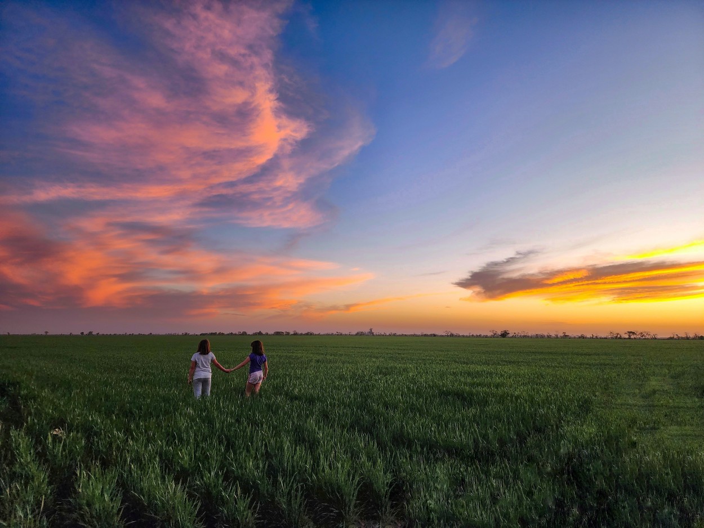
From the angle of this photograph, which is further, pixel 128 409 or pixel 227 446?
pixel 128 409

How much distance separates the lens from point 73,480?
540cm

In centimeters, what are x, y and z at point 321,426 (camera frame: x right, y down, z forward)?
(-64, 341, 752)

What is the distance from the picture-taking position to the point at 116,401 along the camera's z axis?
10883 mm

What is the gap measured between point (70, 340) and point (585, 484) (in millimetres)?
94717

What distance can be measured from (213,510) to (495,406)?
8025mm

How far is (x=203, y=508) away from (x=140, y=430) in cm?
346

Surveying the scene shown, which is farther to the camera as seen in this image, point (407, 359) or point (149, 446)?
point (407, 359)

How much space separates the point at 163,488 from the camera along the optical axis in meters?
4.59

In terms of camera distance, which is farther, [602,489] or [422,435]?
[422,435]

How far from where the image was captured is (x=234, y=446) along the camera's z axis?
21.5 ft

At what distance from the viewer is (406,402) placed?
34.7 ft

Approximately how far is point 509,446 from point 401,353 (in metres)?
35.4

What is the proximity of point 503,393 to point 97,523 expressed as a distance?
39.1 ft

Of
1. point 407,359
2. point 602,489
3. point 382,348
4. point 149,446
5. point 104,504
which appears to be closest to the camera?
point 104,504

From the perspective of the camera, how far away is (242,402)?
10.5 meters

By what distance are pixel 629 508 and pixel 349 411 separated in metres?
5.84

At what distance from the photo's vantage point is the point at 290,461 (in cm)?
550

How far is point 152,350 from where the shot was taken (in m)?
44.8

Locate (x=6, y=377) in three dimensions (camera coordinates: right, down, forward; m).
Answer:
(-15.58, 5.14, 16.22)

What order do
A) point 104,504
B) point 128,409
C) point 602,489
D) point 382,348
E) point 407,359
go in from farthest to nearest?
point 382,348 > point 407,359 > point 128,409 > point 602,489 > point 104,504

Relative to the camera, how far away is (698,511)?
14.9 feet

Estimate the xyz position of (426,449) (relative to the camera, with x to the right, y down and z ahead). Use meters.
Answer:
(1.36, 3.39, 6.57)
